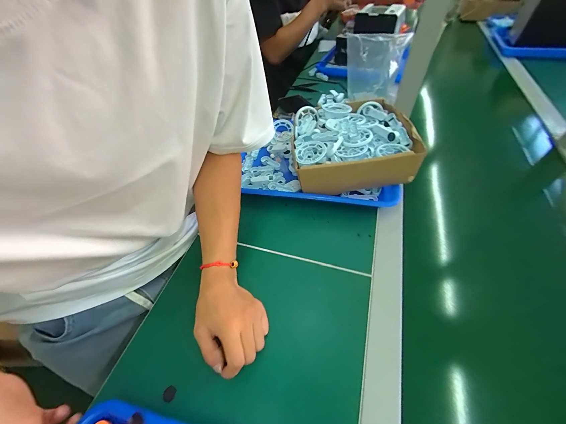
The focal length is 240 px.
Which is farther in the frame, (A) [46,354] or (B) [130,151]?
(A) [46,354]

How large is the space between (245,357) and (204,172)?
239 millimetres

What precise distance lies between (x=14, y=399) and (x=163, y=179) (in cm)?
24.7

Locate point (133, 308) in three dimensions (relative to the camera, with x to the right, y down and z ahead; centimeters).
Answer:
(-25.0, 16.1, 40.2)

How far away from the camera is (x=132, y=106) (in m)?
0.181

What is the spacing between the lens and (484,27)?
0.861 meters

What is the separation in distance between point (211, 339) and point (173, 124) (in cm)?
24.4

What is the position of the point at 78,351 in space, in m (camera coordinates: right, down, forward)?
(-0.327, 0.224, 0.386)

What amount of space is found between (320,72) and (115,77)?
2.511 feet

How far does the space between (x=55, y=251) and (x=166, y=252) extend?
180 mm

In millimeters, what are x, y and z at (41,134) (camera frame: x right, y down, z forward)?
(-154, -49, 153)

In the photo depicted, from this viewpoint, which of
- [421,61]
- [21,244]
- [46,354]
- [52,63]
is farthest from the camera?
[421,61]

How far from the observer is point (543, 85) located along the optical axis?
0.566 meters

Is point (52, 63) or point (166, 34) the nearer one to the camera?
point (52, 63)

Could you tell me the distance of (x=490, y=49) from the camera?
787mm

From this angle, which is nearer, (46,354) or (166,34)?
(166,34)

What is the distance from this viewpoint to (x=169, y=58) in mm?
182

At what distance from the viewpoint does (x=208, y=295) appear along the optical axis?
0.306 meters

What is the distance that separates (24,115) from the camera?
0.468ft

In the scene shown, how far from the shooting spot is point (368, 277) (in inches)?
13.87

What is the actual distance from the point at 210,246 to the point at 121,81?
22.1cm

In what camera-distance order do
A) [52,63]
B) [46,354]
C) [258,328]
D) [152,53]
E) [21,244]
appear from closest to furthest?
[52,63], [152,53], [21,244], [258,328], [46,354]

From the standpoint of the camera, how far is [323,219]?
0.439 meters
